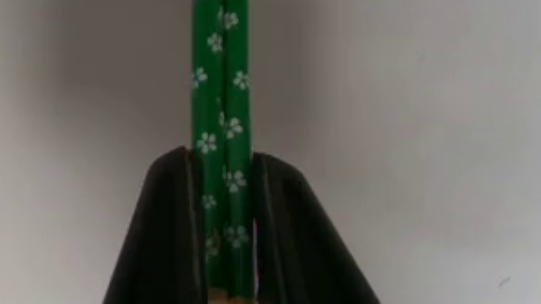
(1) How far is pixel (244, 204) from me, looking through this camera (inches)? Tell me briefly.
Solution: 4.5 inches.
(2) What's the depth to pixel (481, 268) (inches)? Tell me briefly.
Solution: Roughly 8.4 inches from the viewpoint.
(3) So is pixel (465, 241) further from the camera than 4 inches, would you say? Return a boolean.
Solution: true
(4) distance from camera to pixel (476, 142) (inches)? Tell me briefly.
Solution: Maybe 8.3 inches.
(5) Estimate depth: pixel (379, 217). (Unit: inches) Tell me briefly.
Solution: That's 8.3 inches.
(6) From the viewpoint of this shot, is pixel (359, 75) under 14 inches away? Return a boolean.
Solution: true
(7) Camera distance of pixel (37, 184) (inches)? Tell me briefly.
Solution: I'd say 8.0 inches.
